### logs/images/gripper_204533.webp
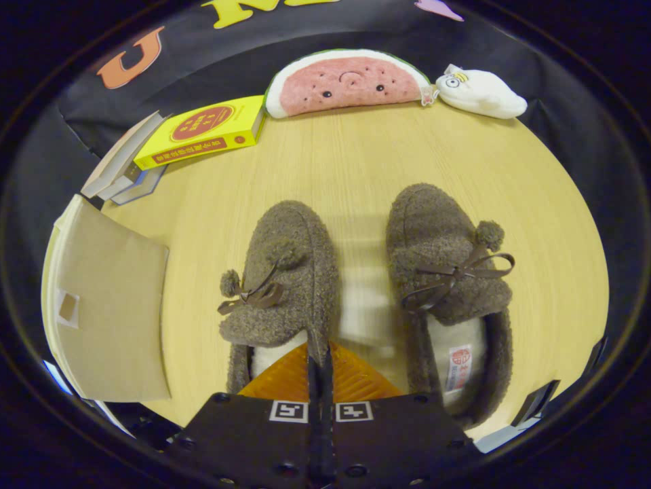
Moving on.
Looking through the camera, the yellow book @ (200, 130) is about twenty-nine centimetres away.
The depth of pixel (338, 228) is twenty-three centimetres.
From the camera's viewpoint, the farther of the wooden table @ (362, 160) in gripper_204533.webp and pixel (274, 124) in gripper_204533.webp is pixel (274, 124) in gripper_204533.webp.
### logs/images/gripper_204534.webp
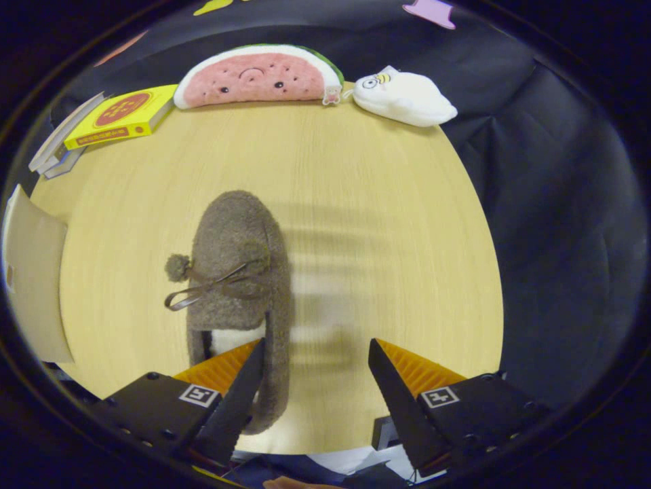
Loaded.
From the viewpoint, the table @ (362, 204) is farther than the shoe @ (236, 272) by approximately eleven centimetres.
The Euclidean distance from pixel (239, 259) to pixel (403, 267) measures seventeen centimetres.
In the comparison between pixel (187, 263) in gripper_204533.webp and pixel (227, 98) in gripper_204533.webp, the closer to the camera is pixel (187, 263) in gripper_204533.webp.
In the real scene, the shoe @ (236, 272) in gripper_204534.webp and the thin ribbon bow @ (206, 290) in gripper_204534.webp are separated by three centimetres, point to point.
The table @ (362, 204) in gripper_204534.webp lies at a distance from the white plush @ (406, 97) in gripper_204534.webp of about twenty-four centimetres.
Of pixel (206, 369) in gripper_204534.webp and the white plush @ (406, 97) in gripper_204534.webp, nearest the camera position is pixel (206, 369) in gripper_204534.webp.
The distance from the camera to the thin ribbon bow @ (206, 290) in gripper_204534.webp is thirteen centimetres.
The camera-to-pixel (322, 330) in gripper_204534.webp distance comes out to twenty centimetres.
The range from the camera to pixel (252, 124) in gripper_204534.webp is twenty-eight centimetres.
